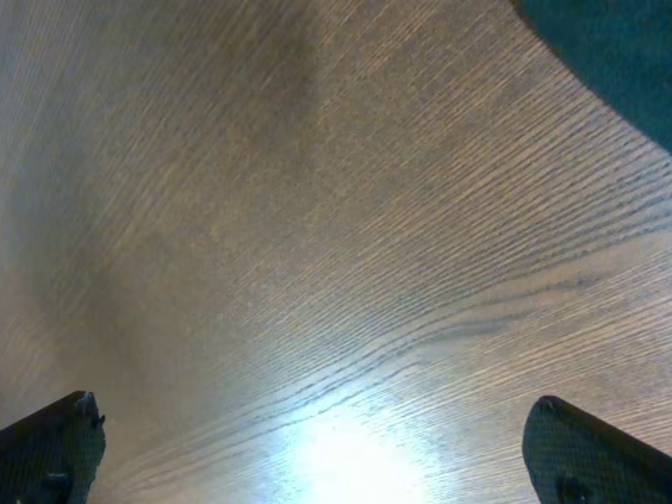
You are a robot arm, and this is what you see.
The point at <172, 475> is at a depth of 42.6 centimetres.
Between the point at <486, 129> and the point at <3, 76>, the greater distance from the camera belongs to the point at <3, 76>.
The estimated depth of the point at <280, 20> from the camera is 21.1 centimetres.
